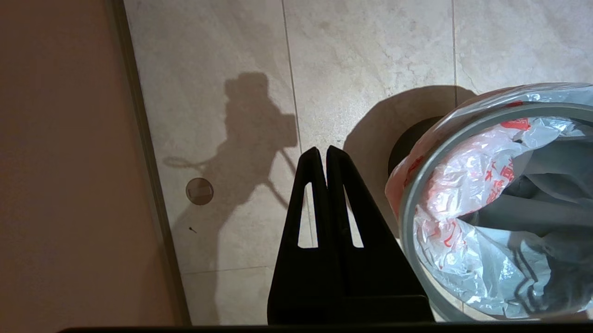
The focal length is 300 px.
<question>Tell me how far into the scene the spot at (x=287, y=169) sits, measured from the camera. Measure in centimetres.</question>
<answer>Looks like 63.4 cm.</answer>
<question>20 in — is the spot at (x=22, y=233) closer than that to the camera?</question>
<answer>yes</answer>
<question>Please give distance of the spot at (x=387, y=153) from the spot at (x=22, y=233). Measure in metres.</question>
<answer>Approximately 0.579 m.</answer>
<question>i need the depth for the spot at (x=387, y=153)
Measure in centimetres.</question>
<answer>Maybe 61.3 cm.</answer>
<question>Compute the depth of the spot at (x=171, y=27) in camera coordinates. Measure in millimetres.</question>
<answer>610 mm, roughly.</answer>
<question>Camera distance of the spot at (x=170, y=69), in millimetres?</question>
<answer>I'd estimate 621 mm.</answer>
